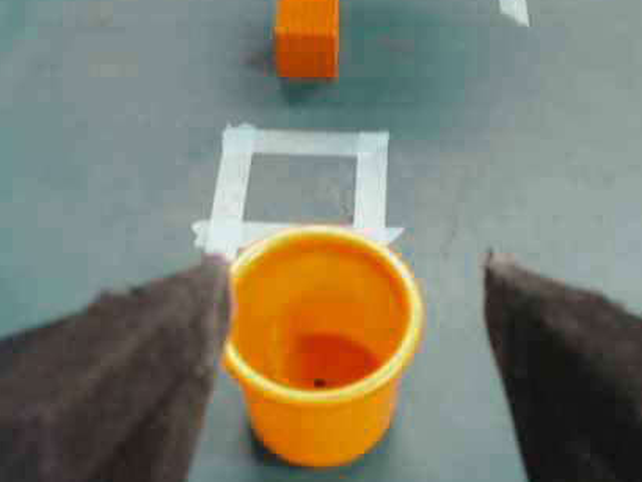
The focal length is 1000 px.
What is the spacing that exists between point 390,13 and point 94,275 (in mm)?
182

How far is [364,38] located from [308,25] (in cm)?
4.4

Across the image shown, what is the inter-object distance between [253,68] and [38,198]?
105 millimetres

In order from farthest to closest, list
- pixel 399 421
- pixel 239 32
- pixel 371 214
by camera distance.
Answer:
pixel 239 32 > pixel 371 214 > pixel 399 421

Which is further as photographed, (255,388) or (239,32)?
(239,32)

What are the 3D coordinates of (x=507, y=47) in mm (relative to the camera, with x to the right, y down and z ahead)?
(80, -82, 424)

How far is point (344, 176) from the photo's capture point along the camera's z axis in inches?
14.72

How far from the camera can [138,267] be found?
0.346 meters

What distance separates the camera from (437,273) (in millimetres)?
344

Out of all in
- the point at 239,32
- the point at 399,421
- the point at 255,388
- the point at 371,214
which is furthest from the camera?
the point at 239,32

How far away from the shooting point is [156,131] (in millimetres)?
391

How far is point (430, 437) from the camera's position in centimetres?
30.3

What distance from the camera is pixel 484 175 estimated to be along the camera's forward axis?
37.5cm

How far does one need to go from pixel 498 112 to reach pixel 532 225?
60 mm

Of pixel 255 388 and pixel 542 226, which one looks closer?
pixel 255 388

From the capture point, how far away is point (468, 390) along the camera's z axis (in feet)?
1.028

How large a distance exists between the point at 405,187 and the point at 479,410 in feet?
0.318

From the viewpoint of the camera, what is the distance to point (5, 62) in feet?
1.374

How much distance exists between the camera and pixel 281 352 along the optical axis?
31.0 centimetres

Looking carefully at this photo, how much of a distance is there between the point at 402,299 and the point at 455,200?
10.1 centimetres

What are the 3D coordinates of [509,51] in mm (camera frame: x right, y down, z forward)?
(80, -81, 422)

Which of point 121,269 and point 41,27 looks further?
point 41,27

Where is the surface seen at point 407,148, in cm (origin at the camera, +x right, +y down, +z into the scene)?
(3.3, -3.6, 38.4)
